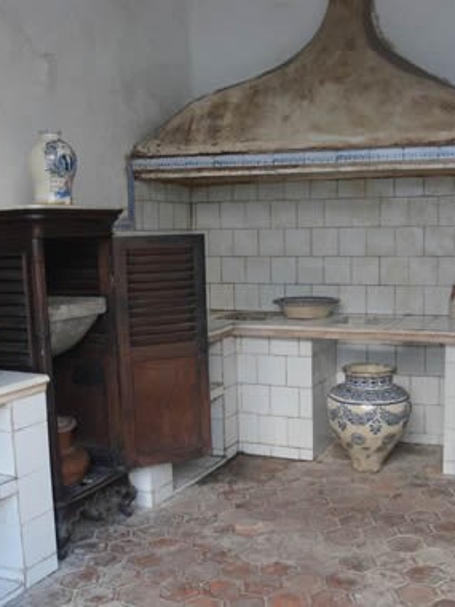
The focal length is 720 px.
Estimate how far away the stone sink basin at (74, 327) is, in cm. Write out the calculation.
Edge pixels: (58, 295), (58, 355)
Real span ~ 26.7 cm
Span in pixels = 355 - 295 = 60 px
Depth = focal length * real span / span in pixels = 720 * 26.7 / 60 = 320.4 cm
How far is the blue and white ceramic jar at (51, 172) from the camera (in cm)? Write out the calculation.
Edge pixels: (53, 132), (53, 204)
Real span ~ 31.9 cm
Span in pixels = 204 - 132 = 72 px
Depth = focal length * real span / span in pixels = 720 * 31.9 / 72 = 319.0 cm
